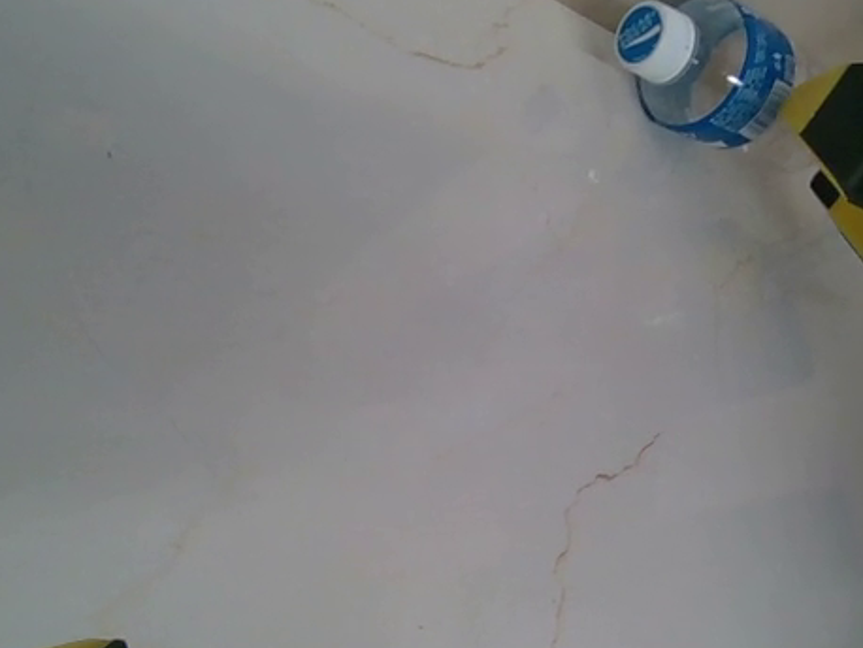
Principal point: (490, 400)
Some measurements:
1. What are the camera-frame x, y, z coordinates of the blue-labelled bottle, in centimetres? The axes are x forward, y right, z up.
(34.3, 10.3, 15.5)
